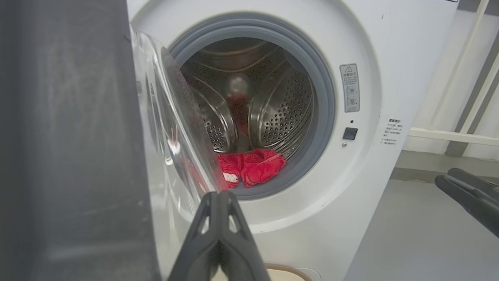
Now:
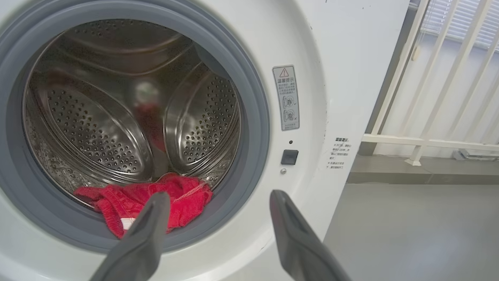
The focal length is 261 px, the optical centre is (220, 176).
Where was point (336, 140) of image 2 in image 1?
[389, 121]
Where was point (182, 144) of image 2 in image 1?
[262, 129]
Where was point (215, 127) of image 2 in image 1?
[291, 115]
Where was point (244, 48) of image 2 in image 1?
[319, 53]
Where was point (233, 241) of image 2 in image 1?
[300, 198]
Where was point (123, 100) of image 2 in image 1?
[220, 91]
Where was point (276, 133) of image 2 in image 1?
[340, 114]
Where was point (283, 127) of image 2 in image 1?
[346, 110]
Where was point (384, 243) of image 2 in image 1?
[458, 242]
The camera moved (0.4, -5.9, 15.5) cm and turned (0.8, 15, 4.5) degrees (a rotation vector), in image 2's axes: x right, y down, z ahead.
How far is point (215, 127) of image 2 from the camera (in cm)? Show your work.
Same point in image 1: (291, 115)
Lens distortion: small
Corrected for the turn = (291, 115) rotated by (-0.8, -15, -4.5) degrees = (216, 118)
Shift in y = 118 - 127 = -9 px, too small to triangulate
Depth by eye ≈ 69.9 cm
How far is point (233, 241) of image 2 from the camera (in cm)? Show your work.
Same point in image 1: (300, 198)
Lens distortion: small
Corrected for the turn = (300, 198) rotated by (-0.8, -15, -4.5) degrees = (231, 197)
Shift in y = 197 - 241 = -44 px
Pixels from centre = 197 - 176 = 21 px
Depth = (focal length · move down - pixels from centre · move ahead) / shift = (261 · (-5.9) - 21 · 15.5) / (-44) = (-1539.9 - 325.5) / (-44) = -1865.4 / (-44) = 42.4 cm
